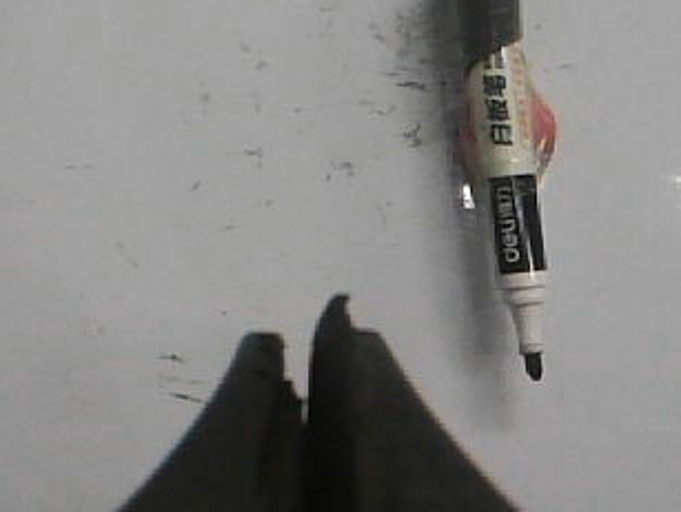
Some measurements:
Input: Would you say the spot at pixel x=289, y=391 or the spot at pixel x=143, y=109 is farther from the camera?
Options: the spot at pixel x=143, y=109 | the spot at pixel x=289, y=391
Output: the spot at pixel x=143, y=109
Input: what is distance of the black-and-white marker at x=504, y=158 to the camera
Options: 14 cm | 31 cm | 68 cm | 7 cm
Output: 31 cm
Input: What's the depth of the spot at pixel x=675, y=490 in this frame?
Options: 34 cm | 64 cm
Output: 34 cm
Input: what depth is the spot at pixel x=151, y=32 at
Options: 9 cm | 35 cm | 68 cm | 18 cm
Output: 35 cm
